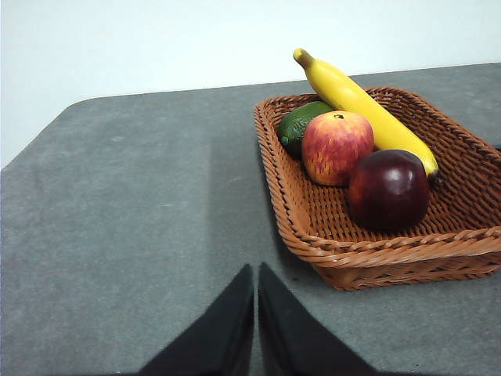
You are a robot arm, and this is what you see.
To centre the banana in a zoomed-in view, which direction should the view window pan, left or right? right
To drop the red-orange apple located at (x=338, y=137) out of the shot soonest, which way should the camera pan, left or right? left
